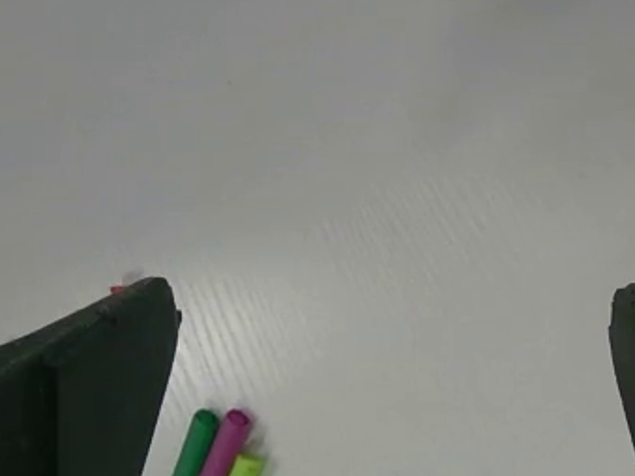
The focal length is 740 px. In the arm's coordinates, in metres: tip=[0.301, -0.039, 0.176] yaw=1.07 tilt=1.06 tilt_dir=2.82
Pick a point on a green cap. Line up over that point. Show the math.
Green cap: at (246, 473)
Spot straight below the gripper: (535, 303)
Gap right in the image ≈ -0.128 m
Gap up in the image ≈ -0.075 m
Image right, in the arm's axes = (cos(yaw), sin(yaw)) = (cos(1.07), sin(1.07)) = (0.480, 0.877)
Image up, in the arm's axes = (-sin(yaw), cos(yaw)) = (-0.877, 0.480)
Move = gap right × image right + gap up × image up = -0.128 × (0.480, 0.877) + (-0.075) × (-0.877, 0.480) = (0.004, -0.148) m
Target = tip + move = (0.301, -0.039) + (0.004, -0.148) = (0.305, -0.187) m
Length of the move = √(0.004² + (-0.148)²) = 0.148 m
Lined up before moving (within 0.02 m)? 0.148 ≥ 0.02, so no
